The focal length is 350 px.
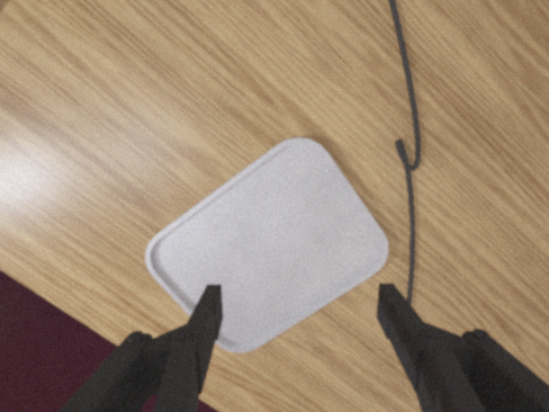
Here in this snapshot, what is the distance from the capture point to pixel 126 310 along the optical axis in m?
0.412

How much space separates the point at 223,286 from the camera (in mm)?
398

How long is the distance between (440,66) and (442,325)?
0.968 feet

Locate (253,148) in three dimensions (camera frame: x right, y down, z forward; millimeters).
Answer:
(-21, -60, 355)

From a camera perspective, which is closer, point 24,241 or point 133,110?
point 133,110

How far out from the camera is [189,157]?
358 mm

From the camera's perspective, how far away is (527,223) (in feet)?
1.237

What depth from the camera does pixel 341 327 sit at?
417 millimetres

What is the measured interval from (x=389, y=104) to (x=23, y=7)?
356 millimetres

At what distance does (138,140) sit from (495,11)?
36.4 centimetres

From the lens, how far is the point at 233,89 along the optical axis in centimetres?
33.8

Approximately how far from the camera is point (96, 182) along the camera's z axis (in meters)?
0.367

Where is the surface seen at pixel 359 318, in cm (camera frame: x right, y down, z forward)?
(10.2, 13.4, 41.3)

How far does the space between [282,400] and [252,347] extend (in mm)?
98

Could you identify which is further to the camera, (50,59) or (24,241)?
(24,241)

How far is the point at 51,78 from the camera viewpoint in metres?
0.337
